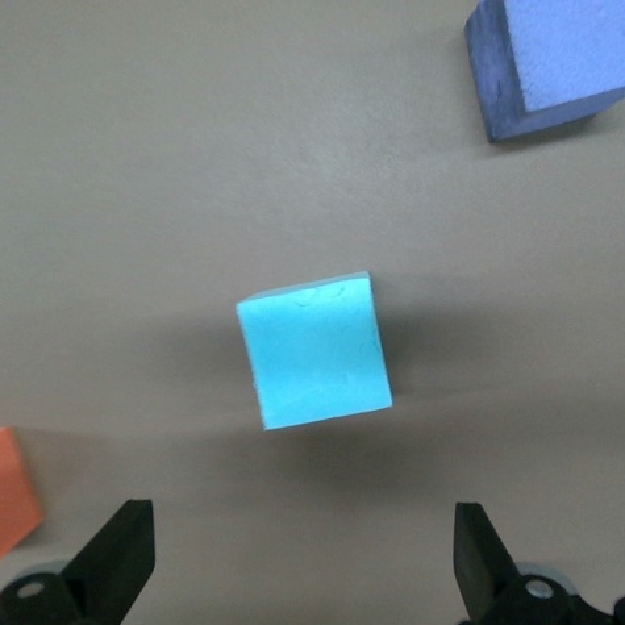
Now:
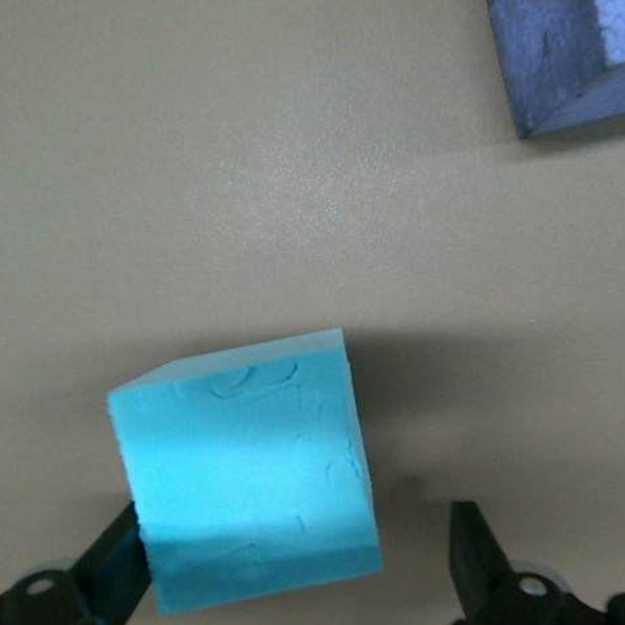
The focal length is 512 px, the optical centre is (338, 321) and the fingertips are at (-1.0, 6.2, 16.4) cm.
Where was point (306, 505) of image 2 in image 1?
[349, 367]
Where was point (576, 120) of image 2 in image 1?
[526, 131]
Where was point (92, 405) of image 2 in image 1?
[212, 333]
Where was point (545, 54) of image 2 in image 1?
[499, 94]
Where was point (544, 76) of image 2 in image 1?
[499, 108]
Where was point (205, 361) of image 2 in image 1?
[287, 289]
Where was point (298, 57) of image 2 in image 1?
[341, 88]
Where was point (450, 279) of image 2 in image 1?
[443, 237]
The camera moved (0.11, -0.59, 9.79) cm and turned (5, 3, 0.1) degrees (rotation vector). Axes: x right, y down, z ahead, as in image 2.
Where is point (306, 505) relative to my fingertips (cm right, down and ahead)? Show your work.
In image 1: (349, 367)
Lens distortion: small
Corrected for the turn = (349, 367) rotated by (-5, -3, -0.1) degrees = (322, 413)
Parallax in y = 413 − 505 = -92 px
Pixels from centre = 413 − 321 = 92 px
Depth = (focal length × move down − pixels from centre × move ahead) ÷ parallax = (512 × (-0.59) − 92 × 9.79) ÷ (-92) = (-302.08 − 900.68) ÷ (-92) = -1202.76 ÷ (-92) = 13.1 cm
Right of the camera = (x − centre x) × depth ÷ focal length = (306 − 338) × 13.1 ÷ 512 = -0.8 cm
Down from the camera = (y − centre y) × depth ÷ focal length = (505 − 321) × 13.1 ÷ 512 = 4.7 cm
From the fingertips = (right, down, depth) − fingertips = (-0.8, 4.7, 13.1) − (-1.0, 6.2, 16.4) = (0.2, -1.5, -3.3) cm
Is that point where the fingertips would close? no
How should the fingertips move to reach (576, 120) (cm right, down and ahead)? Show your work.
In image 1: (526, 131)
Lens distortion: small
Corrected for the turn = (526, 131) rotated by (-5, -3, -0.1) degrees = (491, 183)
Parallax in x = 491 − 576 = -85 px
Pixels from centre = 491 − 338 = 153 px
Depth = (focal length × move right − pixels from centre × move ahead) ÷ parallax = (512 × 0.11 − 153 × 9.79) ÷ (-85) = (56.32 − 1497.87) ÷ (-85) = -1441.55 ÷ (-85) = 17.0 cm
Right of the camera ≈ 8.0 cm
Down from the camera ≈ -6.7 cm
From the fingertips = (right, down, depth) − fingertips = (8.0, -6.7, 17.0) − (-1.0, 6.2, 16.4) = (9.0, -12.9, 0.6) cm
Is that point where the fingertips would close? no
